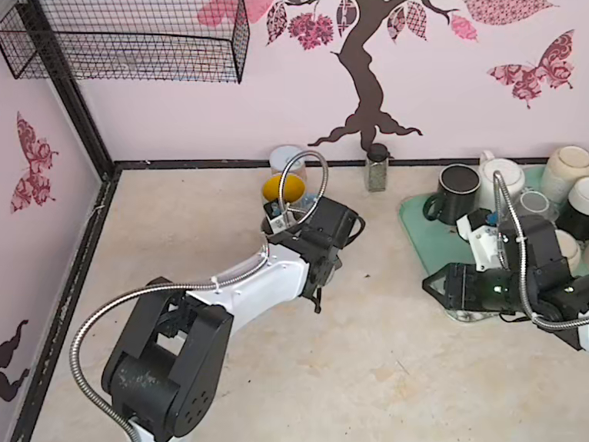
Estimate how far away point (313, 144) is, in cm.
123.9
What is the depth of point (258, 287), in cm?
60.4
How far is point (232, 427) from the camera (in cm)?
87.5
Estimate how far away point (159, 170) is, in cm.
123.7
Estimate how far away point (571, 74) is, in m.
1.141
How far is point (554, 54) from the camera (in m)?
1.102
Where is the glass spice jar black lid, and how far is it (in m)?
(377, 154), 1.129 m
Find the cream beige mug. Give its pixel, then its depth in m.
(570, 163), 1.106 m
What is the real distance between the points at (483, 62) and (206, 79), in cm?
54.4
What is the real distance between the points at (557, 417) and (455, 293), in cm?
30.2
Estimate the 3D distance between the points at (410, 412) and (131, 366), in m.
0.503
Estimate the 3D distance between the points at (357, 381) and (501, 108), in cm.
65.0
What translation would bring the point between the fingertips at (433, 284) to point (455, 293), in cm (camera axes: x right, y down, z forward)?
1.8, 0.1, -8.7
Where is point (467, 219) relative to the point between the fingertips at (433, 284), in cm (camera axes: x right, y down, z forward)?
4.1, -10.2, -5.2
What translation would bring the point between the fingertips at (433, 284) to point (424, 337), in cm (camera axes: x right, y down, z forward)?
0.0, 10.5, 10.3
